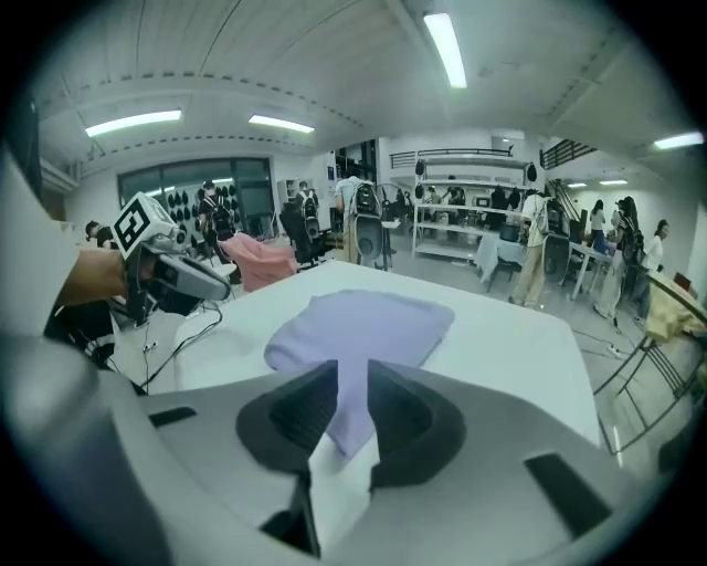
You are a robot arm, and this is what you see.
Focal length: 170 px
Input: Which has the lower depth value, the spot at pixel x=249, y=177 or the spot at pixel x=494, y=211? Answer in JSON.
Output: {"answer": "spot at pixel x=494, y=211"}
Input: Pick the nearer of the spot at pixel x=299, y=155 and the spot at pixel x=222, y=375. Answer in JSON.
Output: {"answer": "spot at pixel x=222, y=375"}
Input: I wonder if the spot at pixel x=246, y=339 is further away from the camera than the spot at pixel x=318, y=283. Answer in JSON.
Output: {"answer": false}
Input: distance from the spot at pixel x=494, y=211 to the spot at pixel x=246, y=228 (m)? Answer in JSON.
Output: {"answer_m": 5.18}
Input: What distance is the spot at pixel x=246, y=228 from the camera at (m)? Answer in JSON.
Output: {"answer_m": 3.72}
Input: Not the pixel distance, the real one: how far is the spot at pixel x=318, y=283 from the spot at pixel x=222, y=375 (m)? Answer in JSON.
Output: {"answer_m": 0.35}
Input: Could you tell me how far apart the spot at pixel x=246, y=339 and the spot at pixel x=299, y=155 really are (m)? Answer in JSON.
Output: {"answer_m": 5.35}
